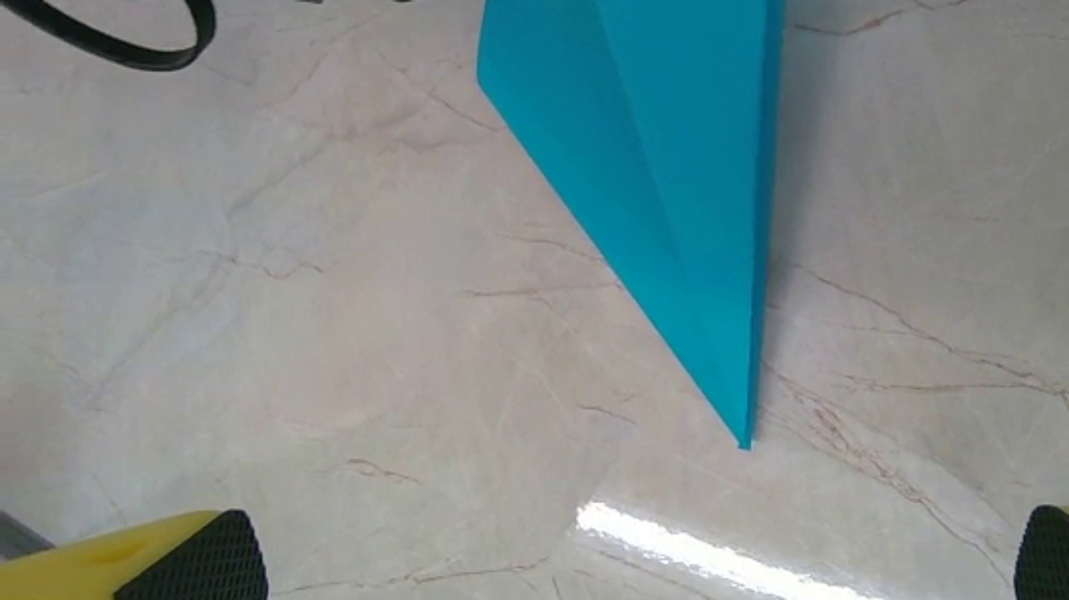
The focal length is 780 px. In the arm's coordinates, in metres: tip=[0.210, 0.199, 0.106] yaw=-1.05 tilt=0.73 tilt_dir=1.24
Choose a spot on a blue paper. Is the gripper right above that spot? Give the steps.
Blue paper: at (628, 64)
Going straight down, the gripper lands at: (855, 432)
Gap right in the image ≈ -0.047 m
Gap up in the image ≈ 0.088 m
Image right, in the arm's axes = (cos(yaw), sin(yaw)) = (cos(-1.05), sin(-1.05)) = (0.498, -0.867)
Image up, in the arm's axes = (-sin(yaw), cos(yaw)) = (0.867, 0.498)
Move = gap right × image right + gap up × image up = -0.047 × (0.498, -0.867) + 0.088 × (0.867, 0.498) = (0.053, 0.085) m
New position = tip + move = (0.210, 0.199) + (0.053, 0.085) = (0.263, 0.284) m
Distance to move = √(0.053² + 0.085²) = 0.100 m
Lined up (within 0.02 m)? 0.100 ≥ 0.02, so no
